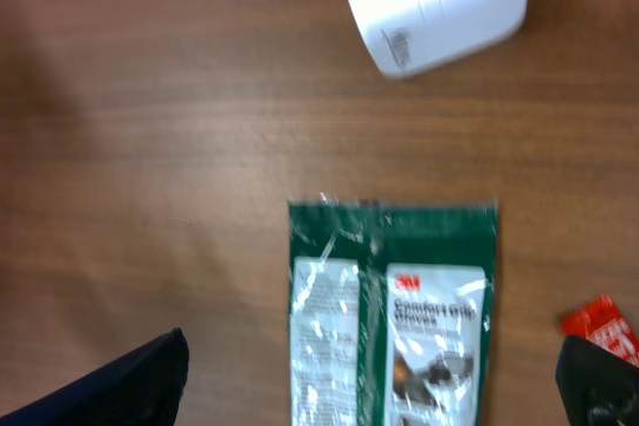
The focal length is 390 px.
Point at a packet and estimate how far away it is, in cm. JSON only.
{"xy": [393, 264], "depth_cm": 24.6}
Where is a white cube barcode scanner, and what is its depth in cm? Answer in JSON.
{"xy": [419, 33], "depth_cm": 20.6}
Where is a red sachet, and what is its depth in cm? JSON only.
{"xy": [595, 323], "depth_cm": 22.4}
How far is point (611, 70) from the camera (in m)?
0.223
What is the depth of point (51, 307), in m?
0.335
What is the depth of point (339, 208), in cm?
26.4
